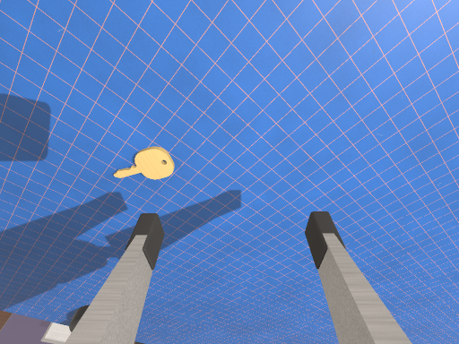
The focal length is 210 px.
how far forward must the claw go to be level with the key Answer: 4.3 cm
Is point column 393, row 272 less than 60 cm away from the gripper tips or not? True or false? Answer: true
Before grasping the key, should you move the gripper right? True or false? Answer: false
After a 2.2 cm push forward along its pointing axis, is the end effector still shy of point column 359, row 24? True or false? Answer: true
